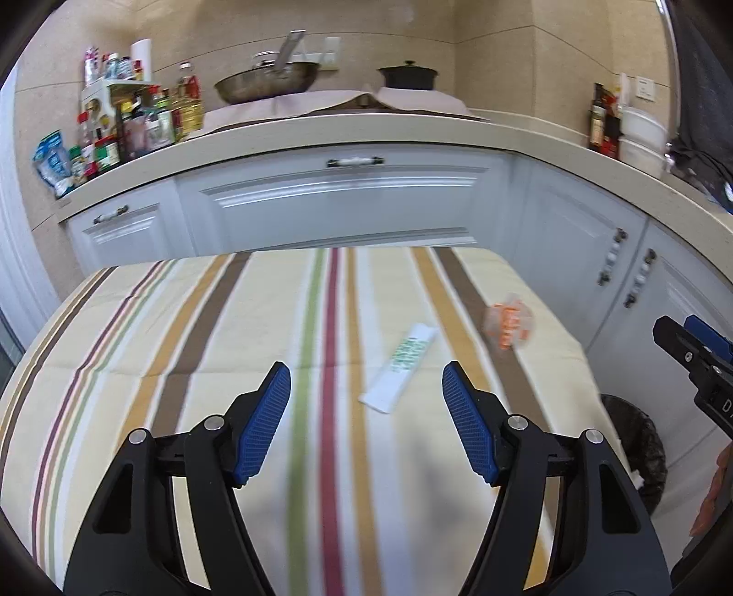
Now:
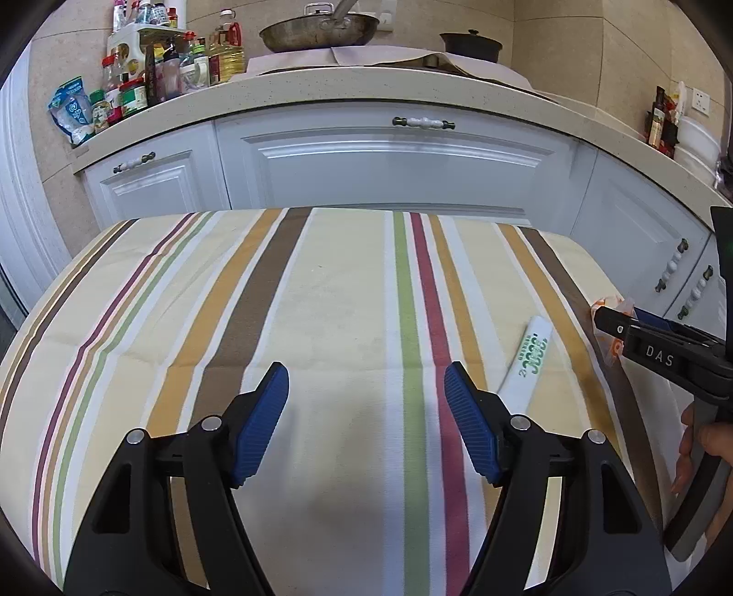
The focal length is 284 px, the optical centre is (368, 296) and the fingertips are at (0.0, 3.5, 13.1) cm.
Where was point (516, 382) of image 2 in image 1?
[389, 377]
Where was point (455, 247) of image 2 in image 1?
[362, 274]
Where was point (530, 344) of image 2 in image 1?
[405, 346]
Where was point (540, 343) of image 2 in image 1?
[417, 345]
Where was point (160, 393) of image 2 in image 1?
[136, 396]
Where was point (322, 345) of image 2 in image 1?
[245, 357]
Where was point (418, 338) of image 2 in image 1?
[313, 348]
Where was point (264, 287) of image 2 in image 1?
[210, 317]
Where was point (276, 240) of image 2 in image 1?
[223, 280]
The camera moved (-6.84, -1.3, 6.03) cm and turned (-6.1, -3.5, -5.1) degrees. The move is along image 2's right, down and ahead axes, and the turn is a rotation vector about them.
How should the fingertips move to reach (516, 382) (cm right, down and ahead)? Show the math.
In image 1: (389, 377)
Lens distortion: too large to triangulate
Depth by eye ≈ 15.3 cm
Right of the camera ≈ 9.2 cm
Down from the camera ≈ 5.3 cm
Offset = (right, down, depth) − fingertips = (9.2, 5.3, 15.3) − (0.0, 3.5, 13.1) = (9.2, 1.8, 2.2) cm
Would the fingertips close on that exact spot? no
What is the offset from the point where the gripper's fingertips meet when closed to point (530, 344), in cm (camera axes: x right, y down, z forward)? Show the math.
In image 1: (405, 346)
Lens distortion: too large to triangulate
Depth by eye ≈ 16.9 cm
Right of the camera ≈ 11.1 cm
Down from the camera ≈ 3.3 cm
Offset = (right, down, depth) − fingertips = (11.1, 3.3, 16.9) − (0.0, 3.5, 13.1) = (11.1, -0.2, 3.8) cm
Would the fingertips close on that exact spot? no
